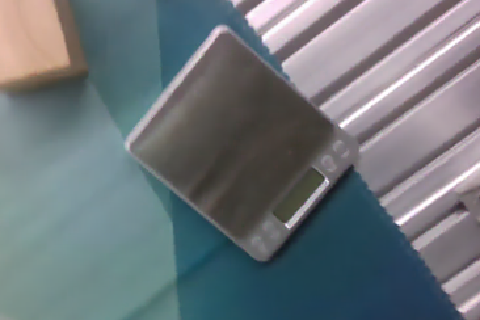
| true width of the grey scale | 12.6 centimetres. |
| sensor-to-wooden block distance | 33.8 centimetres. |
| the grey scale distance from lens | 39.1 centimetres. |
